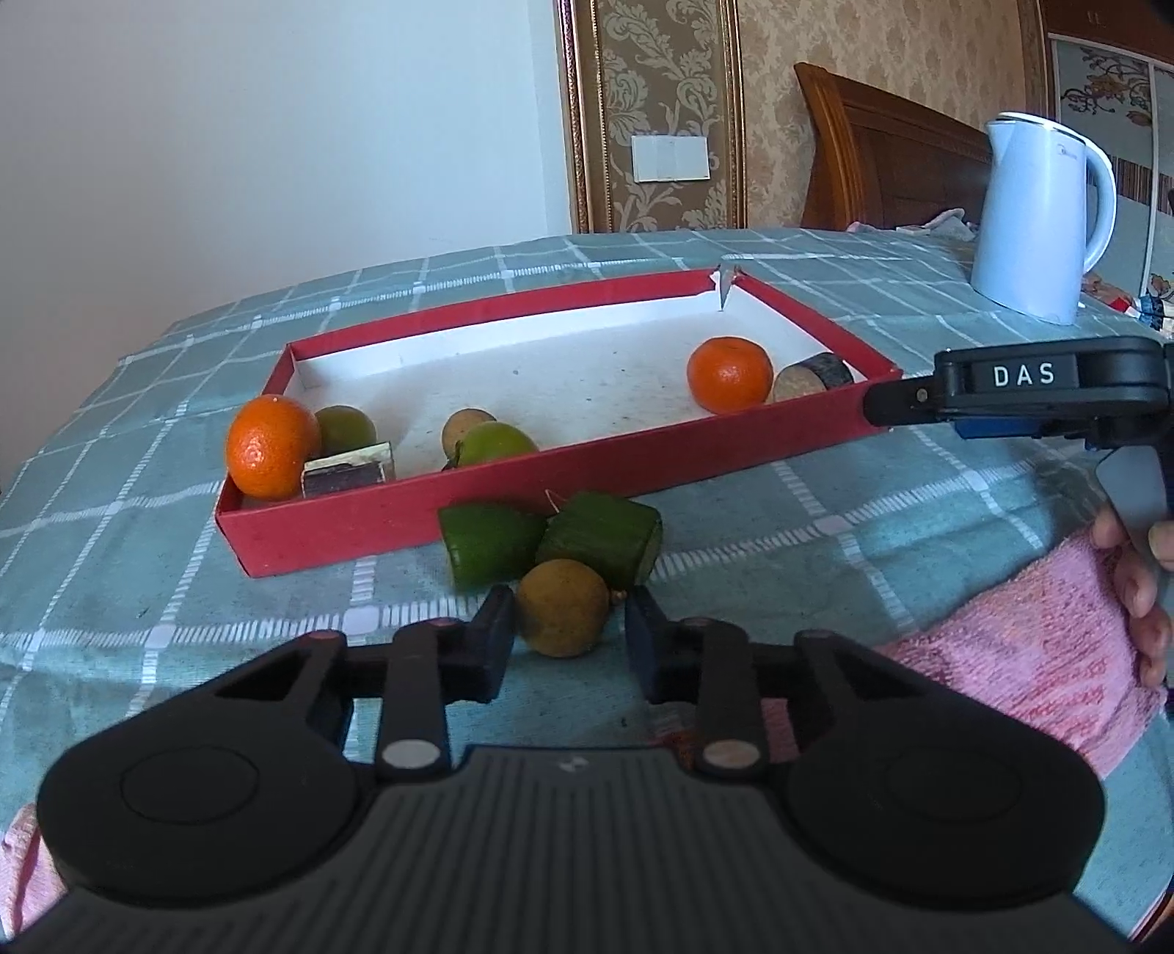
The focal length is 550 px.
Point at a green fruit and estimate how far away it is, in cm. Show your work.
Pixel: (486, 442)
Opposite edges: (456, 448), (524, 433)
Size in pixels = sqrt((524 - 456)^2 + (448 - 433)^2) = 70 px
True size: about 2.6 cm
Depth = focal length * true size / size in pixels = 550 * 2.6 / 70 = 20.4 cm
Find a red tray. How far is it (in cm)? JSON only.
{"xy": [585, 365], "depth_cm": 32.4}
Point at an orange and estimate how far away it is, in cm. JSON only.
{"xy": [275, 435], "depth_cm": 18.4}
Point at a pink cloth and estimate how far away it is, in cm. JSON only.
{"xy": [1021, 664], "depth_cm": 11.4}
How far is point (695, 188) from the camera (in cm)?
94.3
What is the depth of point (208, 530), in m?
0.22
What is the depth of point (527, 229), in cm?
92.5
